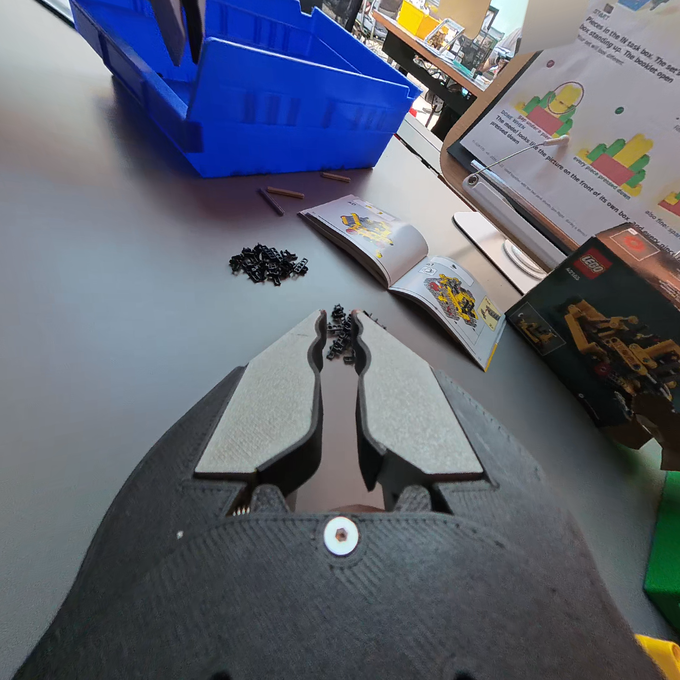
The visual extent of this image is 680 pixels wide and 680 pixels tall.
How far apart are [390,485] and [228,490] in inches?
1.51

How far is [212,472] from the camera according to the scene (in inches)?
2.51

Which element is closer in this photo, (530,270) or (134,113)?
(134,113)

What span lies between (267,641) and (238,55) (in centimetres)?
29.5

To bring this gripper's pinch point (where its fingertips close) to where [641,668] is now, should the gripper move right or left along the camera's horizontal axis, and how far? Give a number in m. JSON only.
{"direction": "right", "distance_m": 0.043}

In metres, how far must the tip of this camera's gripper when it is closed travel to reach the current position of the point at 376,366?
0.063

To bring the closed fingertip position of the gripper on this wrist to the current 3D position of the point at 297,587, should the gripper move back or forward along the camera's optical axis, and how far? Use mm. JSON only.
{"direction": "back", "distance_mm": 109}

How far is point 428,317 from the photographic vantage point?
10.89 inches

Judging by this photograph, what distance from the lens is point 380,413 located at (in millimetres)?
79

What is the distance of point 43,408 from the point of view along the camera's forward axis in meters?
0.132

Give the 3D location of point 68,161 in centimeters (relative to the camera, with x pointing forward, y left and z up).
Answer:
(22.0, 20.9, 13.8)

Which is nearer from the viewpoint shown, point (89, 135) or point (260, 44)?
point (89, 135)

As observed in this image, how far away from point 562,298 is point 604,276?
1.50 inches

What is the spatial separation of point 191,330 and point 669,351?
0.335 m

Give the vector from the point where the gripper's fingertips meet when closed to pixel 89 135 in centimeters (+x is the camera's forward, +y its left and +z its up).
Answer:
(9.1, 21.4, 16.1)

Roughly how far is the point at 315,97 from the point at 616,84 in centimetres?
29.4

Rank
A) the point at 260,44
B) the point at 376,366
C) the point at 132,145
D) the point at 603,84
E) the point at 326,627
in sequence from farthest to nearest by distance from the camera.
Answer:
the point at 260,44 → the point at 603,84 → the point at 132,145 → the point at 376,366 → the point at 326,627

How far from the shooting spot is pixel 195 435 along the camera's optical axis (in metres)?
0.072

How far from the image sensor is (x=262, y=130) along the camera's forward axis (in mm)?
261

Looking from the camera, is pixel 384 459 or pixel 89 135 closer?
pixel 384 459

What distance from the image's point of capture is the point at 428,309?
0.261 meters

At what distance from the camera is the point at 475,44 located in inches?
62.99

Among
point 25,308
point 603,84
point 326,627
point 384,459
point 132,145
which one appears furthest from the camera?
point 603,84

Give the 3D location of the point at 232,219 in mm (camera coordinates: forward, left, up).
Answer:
(252, 95, 107)

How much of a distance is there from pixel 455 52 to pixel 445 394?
2413 millimetres

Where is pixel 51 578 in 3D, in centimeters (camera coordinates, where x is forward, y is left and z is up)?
(10.6, 10.7, -8.9)

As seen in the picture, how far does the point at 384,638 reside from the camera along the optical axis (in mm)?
39
